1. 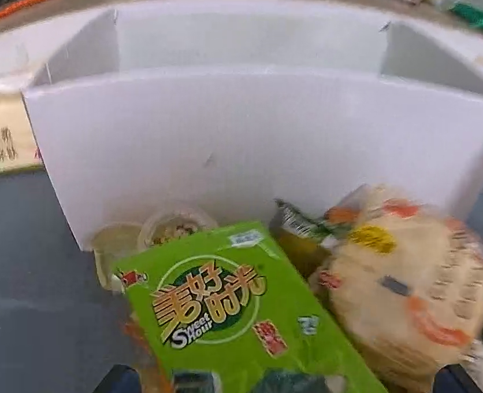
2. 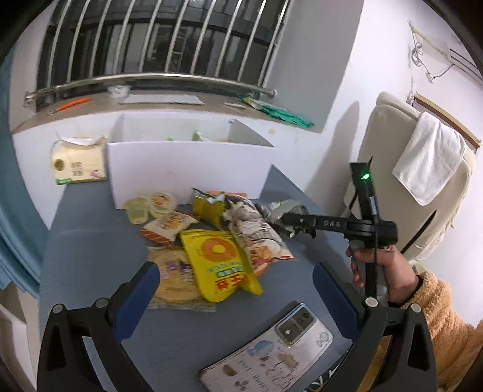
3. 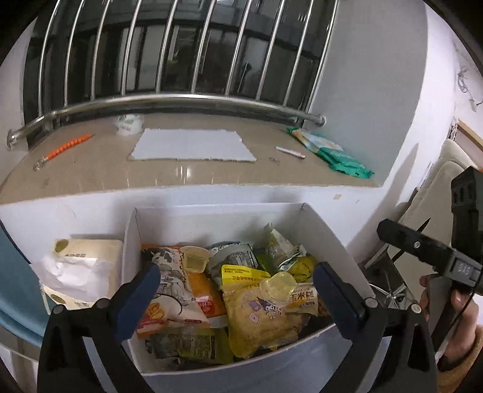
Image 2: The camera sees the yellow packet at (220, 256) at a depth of 23 cm.
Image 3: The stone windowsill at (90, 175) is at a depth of 26 cm.
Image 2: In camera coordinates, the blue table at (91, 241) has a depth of 20 cm.
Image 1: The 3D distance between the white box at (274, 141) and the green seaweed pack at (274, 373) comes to 11 cm.
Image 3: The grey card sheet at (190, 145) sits 41 cm from the camera.
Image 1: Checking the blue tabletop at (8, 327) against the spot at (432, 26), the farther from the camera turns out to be the spot at (432, 26).
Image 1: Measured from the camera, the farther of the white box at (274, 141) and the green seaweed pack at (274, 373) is the white box.
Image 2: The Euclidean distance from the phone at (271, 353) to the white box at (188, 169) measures 28 cm.
